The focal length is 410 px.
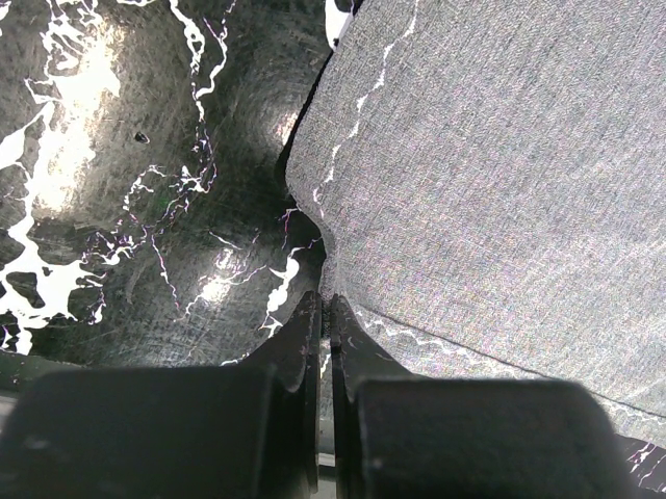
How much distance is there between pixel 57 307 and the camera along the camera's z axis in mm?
167

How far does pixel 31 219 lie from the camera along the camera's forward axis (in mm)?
151

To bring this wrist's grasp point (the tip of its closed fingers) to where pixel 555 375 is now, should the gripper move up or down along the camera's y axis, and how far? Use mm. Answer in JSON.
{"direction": "down", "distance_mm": 66}

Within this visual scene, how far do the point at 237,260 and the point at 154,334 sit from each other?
52 millimetres

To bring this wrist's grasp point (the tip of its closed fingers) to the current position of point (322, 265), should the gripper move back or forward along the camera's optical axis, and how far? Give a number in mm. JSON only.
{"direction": "forward", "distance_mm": 44}

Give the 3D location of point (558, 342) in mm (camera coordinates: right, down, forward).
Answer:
(148, 59, 267)

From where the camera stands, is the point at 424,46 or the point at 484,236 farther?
the point at 484,236

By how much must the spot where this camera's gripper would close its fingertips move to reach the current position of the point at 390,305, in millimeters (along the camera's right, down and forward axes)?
(32, 8, 67)

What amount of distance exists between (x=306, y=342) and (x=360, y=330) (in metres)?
0.017

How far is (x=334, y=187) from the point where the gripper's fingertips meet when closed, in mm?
57

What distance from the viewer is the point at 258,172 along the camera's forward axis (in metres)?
0.167

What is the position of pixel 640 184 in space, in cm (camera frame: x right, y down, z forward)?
(17.0, -3.8, 22.3)

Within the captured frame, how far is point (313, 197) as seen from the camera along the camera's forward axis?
7.03 inches

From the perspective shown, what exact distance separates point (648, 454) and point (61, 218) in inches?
19.06

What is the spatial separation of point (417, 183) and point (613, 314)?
0.183 m

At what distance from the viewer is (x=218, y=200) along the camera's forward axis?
0.167 m

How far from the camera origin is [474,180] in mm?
197

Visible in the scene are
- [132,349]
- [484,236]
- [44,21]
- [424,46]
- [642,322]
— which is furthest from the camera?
[642,322]

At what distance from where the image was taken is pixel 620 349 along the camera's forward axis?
0.286m

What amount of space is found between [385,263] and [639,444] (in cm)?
32.7

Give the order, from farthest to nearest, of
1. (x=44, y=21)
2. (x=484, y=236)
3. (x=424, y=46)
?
(x=484, y=236), (x=424, y=46), (x=44, y=21)

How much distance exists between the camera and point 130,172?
15.4 cm

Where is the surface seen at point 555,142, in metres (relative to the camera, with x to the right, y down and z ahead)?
(0.109, -0.055, 0.199)

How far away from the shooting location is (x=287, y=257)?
18.7 cm

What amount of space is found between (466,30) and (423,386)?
172 mm

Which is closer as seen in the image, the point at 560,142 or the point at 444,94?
the point at 444,94

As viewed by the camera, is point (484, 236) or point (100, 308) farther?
point (484, 236)
